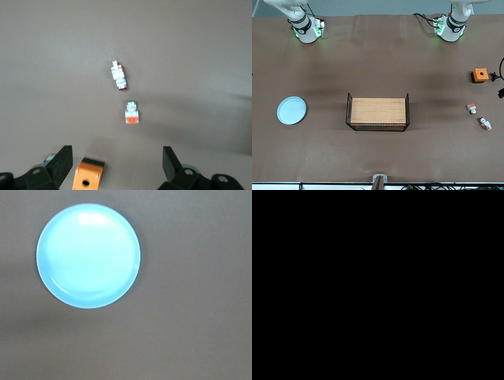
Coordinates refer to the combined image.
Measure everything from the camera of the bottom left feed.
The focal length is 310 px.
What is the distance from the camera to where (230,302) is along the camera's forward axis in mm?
615

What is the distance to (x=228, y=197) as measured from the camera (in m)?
0.574

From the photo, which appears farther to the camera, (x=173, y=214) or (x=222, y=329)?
(x=222, y=329)

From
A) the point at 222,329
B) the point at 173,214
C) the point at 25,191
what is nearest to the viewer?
the point at 25,191

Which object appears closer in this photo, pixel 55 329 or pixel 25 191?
pixel 25 191

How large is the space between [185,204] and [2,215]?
1.072 ft

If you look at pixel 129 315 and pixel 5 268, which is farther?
pixel 129 315

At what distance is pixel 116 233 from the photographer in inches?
22.18

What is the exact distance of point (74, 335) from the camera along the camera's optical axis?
23.46 inches

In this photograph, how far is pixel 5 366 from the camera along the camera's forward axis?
593 millimetres

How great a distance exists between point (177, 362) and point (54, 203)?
387 millimetres

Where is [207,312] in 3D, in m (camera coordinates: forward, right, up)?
(0.614, 0.155, -0.054)

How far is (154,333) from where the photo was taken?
24.08 inches

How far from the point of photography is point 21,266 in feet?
1.833

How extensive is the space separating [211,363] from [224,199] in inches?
12.41

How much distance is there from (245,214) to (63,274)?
34.7cm

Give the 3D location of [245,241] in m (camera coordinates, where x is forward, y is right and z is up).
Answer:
(0.594, 0.217, 0.078)

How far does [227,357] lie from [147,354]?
0.529 ft

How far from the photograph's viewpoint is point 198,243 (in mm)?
586

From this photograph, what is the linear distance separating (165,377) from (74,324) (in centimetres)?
21.5

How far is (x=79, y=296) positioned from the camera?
577 millimetres

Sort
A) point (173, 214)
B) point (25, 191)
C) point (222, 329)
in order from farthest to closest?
point (222, 329)
point (173, 214)
point (25, 191)

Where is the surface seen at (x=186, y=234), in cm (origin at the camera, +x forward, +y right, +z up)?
(58.0, 10.9, 9.1)
